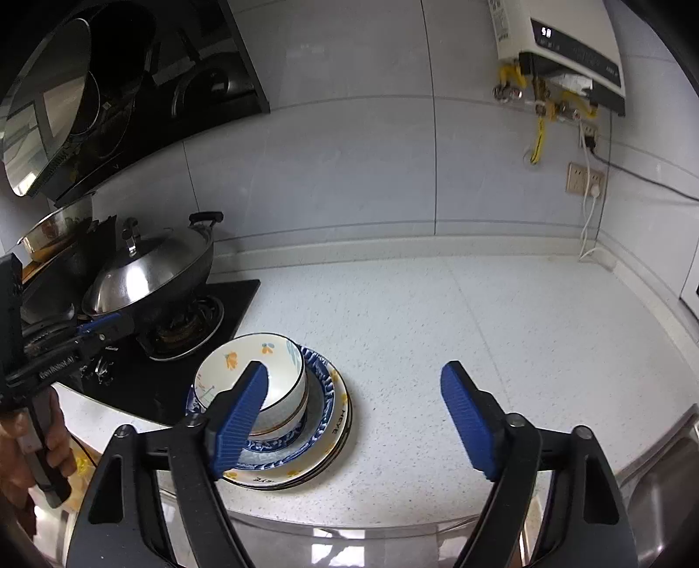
The surface at (498, 387) has a depth from the camera of thirty-one centimetres.
The camera is separated from the surface at (547, 377) by thirty centimetres.
The surface at (290, 456) is at a depth of twenty-two centimetres.
From the camera, the surface at (519, 284) is more distant than the surface at (386, 451) by twenty-three centimetres.
